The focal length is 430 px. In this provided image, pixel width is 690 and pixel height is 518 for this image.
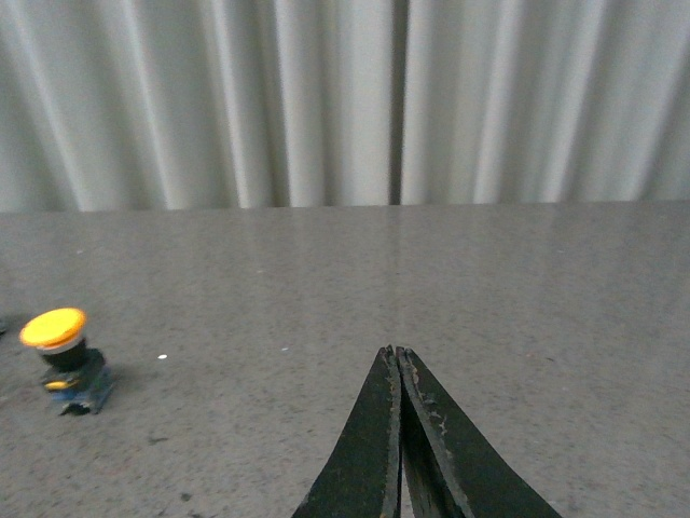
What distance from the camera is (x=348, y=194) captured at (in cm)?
71.8

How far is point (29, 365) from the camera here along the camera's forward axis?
372 mm

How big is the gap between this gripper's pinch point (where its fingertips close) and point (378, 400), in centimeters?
2.3

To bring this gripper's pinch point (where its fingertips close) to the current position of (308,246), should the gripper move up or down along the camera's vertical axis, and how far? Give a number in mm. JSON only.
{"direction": "up", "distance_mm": 46}

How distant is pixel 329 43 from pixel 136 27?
25.7cm

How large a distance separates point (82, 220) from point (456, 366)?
0.59m

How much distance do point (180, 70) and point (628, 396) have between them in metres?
0.66

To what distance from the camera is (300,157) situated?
66.5cm

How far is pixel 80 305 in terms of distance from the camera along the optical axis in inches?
17.76

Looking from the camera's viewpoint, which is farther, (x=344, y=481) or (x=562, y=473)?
(x=562, y=473)

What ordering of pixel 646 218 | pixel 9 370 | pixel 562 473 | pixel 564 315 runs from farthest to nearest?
pixel 646 218 > pixel 564 315 > pixel 9 370 > pixel 562 473

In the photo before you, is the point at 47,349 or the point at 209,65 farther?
the point at 209,65

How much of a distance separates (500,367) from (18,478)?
1.182 feet

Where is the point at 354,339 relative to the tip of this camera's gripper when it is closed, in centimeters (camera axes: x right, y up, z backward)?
(0.0, -4.7, -29.8)

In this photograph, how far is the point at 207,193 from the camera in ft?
2.35

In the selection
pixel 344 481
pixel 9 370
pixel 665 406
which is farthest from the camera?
pixel 9 370

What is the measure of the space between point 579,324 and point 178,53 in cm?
61.8

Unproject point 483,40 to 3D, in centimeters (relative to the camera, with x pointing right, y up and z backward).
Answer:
(19.4, 31.4, -59.9)

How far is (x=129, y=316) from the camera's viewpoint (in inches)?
17.02

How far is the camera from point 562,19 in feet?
1.92

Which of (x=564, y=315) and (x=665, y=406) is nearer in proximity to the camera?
(x=665, y=406)

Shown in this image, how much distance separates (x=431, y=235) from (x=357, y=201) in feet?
0.57

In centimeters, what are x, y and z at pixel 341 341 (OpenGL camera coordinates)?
(-0.4, -7.1, -39.5)

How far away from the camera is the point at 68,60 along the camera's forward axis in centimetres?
59.7

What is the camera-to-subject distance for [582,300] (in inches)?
17.65

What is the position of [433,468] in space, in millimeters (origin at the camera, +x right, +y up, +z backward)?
(14, -32, -66)

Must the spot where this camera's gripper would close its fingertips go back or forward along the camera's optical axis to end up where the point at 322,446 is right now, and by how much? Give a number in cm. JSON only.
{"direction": "forward", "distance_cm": 19.8}
